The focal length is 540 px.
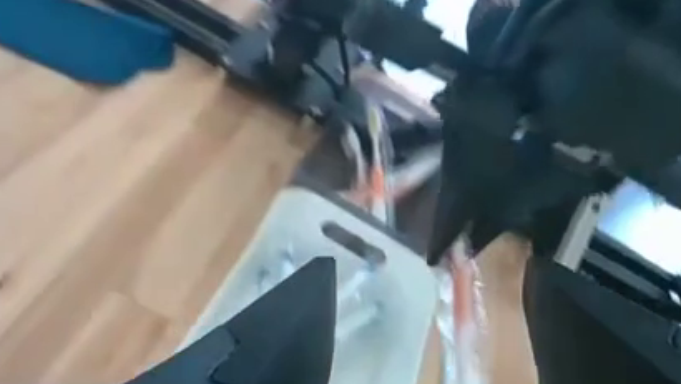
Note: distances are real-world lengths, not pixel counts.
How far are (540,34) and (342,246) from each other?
10.39 inches

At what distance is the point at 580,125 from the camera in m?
0.177

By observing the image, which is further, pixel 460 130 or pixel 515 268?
pixel 515 268

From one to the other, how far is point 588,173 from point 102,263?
333 mm

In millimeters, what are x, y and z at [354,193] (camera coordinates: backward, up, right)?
(-543, -1, 15)

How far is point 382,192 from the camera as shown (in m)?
0.537

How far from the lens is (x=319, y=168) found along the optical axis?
22.39 inches

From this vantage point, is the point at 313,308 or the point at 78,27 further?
the point at 78,27

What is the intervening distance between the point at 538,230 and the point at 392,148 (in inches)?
8.30

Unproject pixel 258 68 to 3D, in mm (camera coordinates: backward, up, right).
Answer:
(-598, 135, -89)

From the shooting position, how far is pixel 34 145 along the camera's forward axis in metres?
0.443

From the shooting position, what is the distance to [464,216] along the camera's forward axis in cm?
24.2

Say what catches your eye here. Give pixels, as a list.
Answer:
- toothbrush (462, 316)

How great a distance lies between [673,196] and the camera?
226 millimetres

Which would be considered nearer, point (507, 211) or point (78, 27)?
point (507, 211)

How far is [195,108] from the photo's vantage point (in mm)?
548

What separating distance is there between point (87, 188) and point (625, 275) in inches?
23.94

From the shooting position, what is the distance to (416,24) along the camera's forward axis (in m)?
0.203
